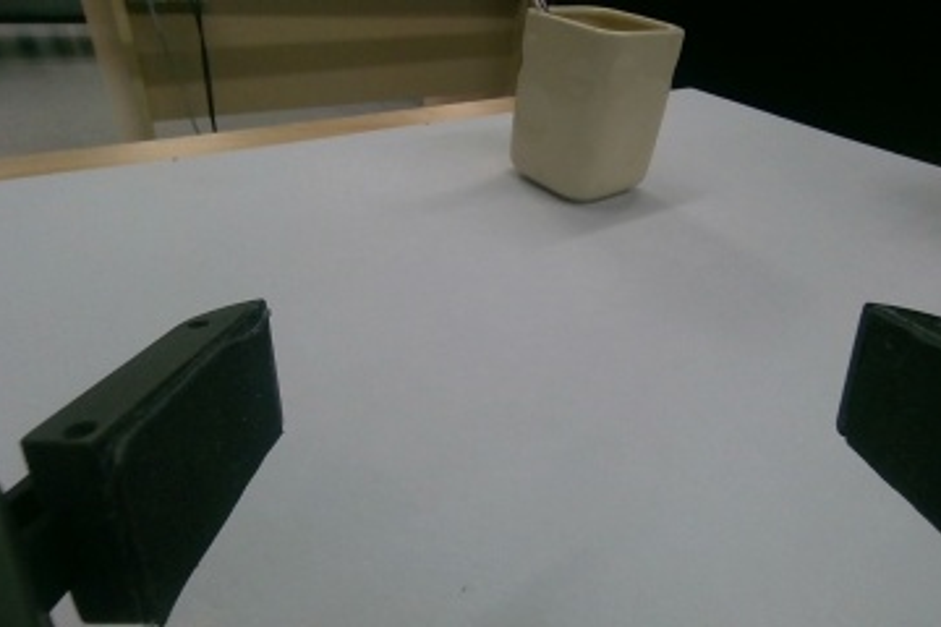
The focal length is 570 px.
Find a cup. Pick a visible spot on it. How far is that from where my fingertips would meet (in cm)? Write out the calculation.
Where the fingertips would meet: pixel (549, 323), depth ≈ 11.2 cm
Cup: pixel (602, 53), depth ≈ 32.3 cm
Ahead = object depth − fingertip depth = 32.3 − 11.2 = 21.1 cm
Right of the fingertips ≈ 4.9 cm
Down from the fingertips ≈ -15.1 cm
Straight-line distance = √(ahead² + right² + down²) = √(21.1² + 4.9² + (-15.1)²) = 26.4 cm
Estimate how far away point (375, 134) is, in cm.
45.4
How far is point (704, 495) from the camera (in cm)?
19.8
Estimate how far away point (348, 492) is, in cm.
18.4
